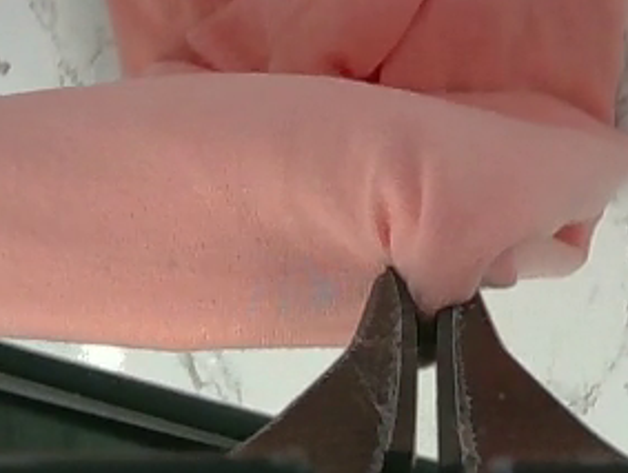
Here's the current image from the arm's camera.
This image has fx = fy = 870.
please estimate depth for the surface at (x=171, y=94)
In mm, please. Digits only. 172
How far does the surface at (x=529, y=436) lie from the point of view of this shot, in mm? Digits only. 81
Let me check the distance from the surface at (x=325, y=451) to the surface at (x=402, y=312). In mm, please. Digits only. 46
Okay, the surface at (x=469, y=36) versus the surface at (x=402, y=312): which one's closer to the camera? surface at (x=402, y=312)
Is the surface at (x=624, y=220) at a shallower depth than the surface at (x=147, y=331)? No
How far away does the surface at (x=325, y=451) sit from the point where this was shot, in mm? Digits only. 80
